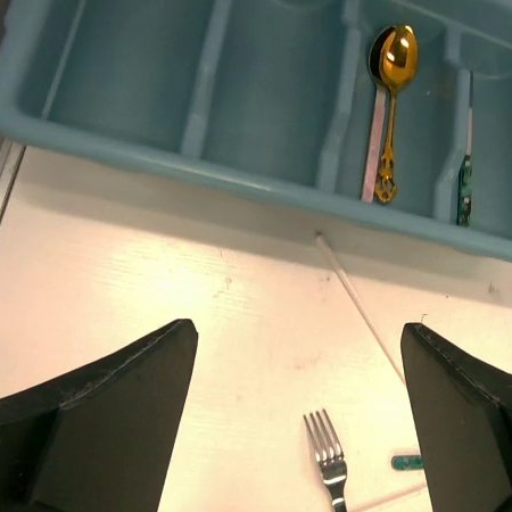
Prompt: What lateral offset separates the teal tray at [242, 97] from the gripper's fingertips (centimeters)?
Response: Just about 6.9 centimeters left.

Prompt: hmm, the gold spoon at [399, 54]... left of my hand or right?
Response: Should be right.

Prompt: What depth does the camera see the teal tray at [242, 97] at (centimeters)?
Response: It's about 44.5 centimeters away.

Prompt: With 75 centimeters more along my pointing direction, would I still be short of the gold spoon at [399, 54]? Yes or no?
Response: no

